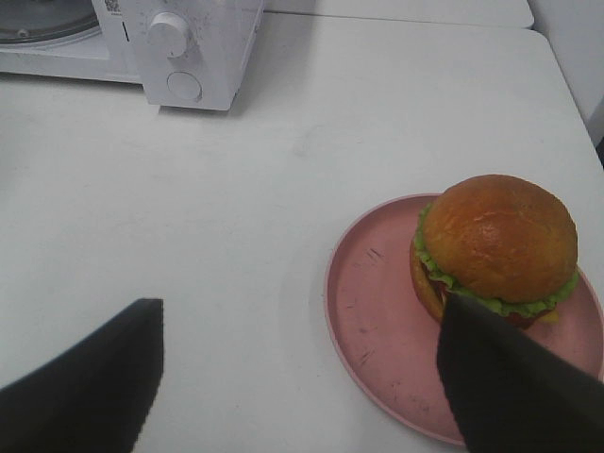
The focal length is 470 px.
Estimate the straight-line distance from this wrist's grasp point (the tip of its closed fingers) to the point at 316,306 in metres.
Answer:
0.27

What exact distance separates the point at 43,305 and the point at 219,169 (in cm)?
19.9

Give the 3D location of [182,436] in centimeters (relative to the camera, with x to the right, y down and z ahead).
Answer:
(-8.2, 15.6, 32.5)

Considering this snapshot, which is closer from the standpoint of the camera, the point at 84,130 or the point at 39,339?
the point at 39,339

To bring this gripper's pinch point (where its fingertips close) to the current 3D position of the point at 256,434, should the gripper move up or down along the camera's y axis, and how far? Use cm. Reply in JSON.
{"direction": "down", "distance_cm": 12.4}

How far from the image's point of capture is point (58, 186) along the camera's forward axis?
18.48 inches

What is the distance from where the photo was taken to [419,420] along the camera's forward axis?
1.069 feet

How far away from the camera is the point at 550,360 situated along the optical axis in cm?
8.7

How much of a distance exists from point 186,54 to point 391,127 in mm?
232

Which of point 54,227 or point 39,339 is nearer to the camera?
point 39,339

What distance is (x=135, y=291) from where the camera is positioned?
39.6 centimetres

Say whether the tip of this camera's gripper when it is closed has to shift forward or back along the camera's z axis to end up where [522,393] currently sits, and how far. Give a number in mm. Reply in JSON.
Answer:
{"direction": "back", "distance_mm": 38}

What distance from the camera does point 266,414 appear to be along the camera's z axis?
1.098ft

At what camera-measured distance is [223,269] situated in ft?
1.34

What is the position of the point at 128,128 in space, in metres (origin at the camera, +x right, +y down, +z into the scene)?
(-0.192, -0.088, 0.525)

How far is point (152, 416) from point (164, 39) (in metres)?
0.32

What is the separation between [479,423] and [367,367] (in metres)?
0.26

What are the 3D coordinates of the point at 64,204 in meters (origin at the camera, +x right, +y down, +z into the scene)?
(-0.227, -0.004, 0.455)

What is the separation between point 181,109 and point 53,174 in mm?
152

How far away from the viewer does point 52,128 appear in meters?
0.52

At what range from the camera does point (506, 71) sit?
0.60m

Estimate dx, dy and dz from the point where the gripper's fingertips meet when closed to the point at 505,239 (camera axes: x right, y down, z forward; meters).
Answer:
(0.128, -0.012, 0.178)

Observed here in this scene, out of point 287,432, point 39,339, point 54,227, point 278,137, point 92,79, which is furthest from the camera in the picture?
point 92,79

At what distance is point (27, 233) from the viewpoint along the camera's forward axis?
0.43m

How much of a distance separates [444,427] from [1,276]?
0.37 meters

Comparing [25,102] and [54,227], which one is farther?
[25,102]

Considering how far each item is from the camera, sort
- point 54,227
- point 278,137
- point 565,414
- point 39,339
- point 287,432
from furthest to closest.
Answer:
1. point 278,137
2. point 54,227
3. point 39,339
4. point 287,432
5. point 565,414
